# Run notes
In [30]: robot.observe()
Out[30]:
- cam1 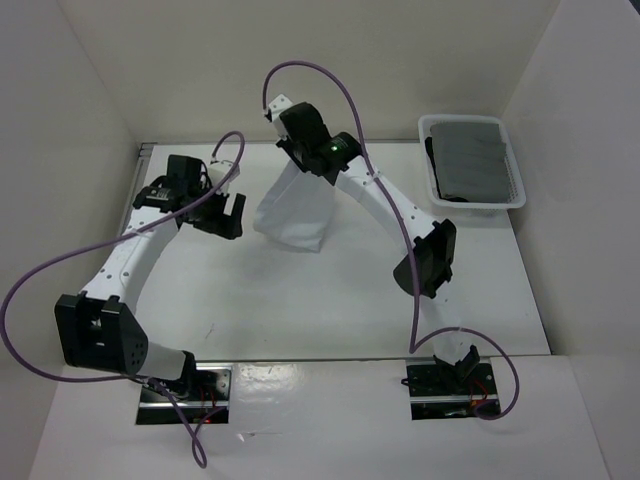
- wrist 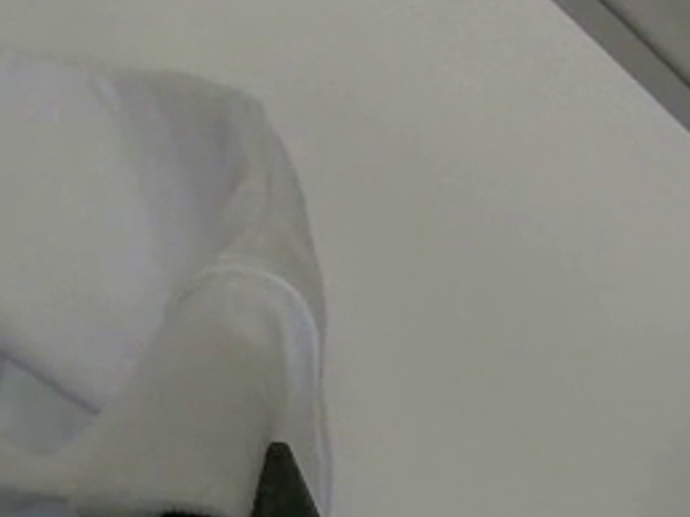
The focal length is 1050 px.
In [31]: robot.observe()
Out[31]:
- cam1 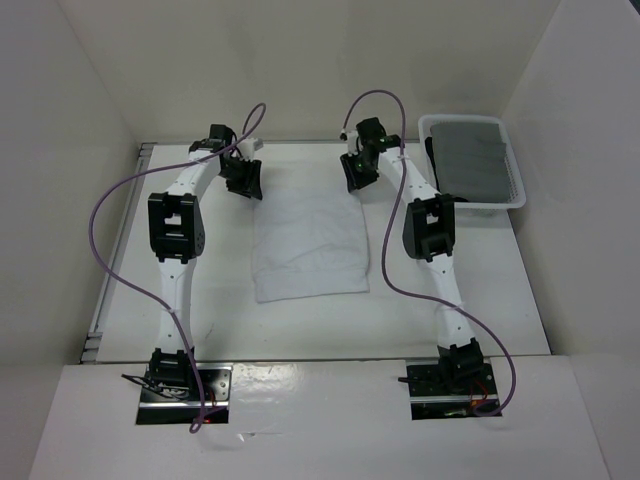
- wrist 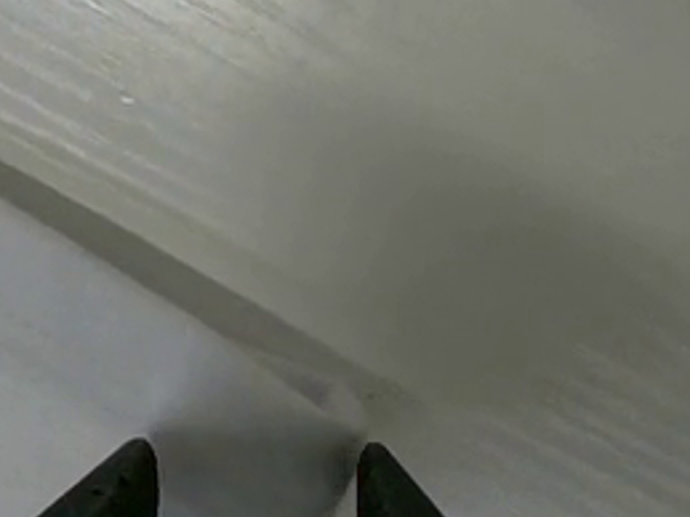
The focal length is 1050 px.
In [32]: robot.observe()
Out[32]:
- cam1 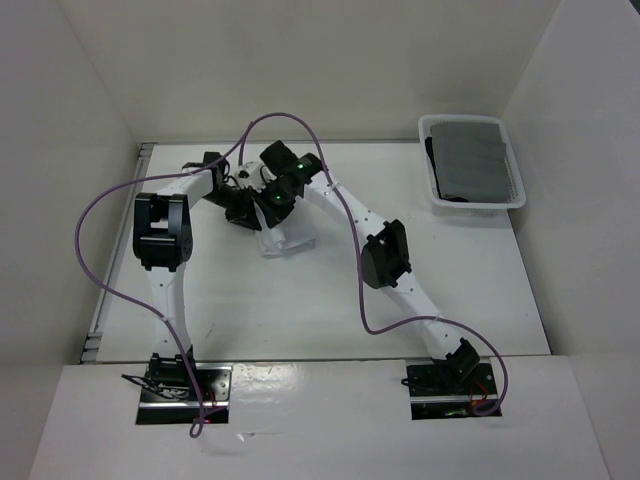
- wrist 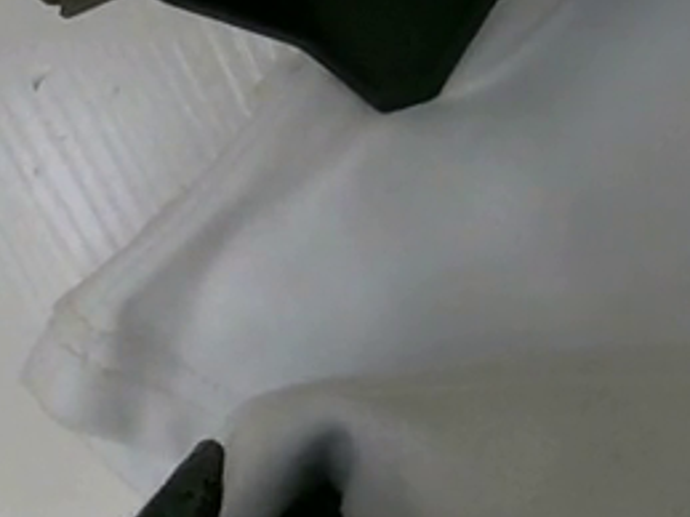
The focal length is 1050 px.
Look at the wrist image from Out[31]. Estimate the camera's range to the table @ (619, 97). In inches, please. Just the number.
5.5
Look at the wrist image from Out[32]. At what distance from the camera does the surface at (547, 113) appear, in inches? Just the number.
7.8
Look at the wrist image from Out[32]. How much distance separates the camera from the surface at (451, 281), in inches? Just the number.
8.2
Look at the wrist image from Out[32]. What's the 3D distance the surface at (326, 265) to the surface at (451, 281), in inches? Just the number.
1.0
